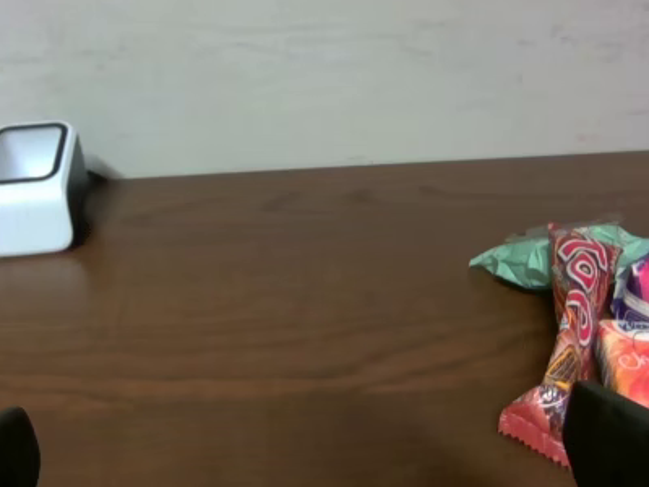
(1) Pixel (451, 36) is how far from the camera?
a. 54cm
b. 117cm
Solution: a.
(2) Find the distance between pixel (378, 46) and pixel (498, 203).
a. 43cm
b. 20cm
c. 4cm
d. 9cm
Solution: b.
(3) What depth would a depth sensor at the camera report for pixel (490, 281)?
a. 64cm
b. 98cm
c. 42cm
Solution: c.
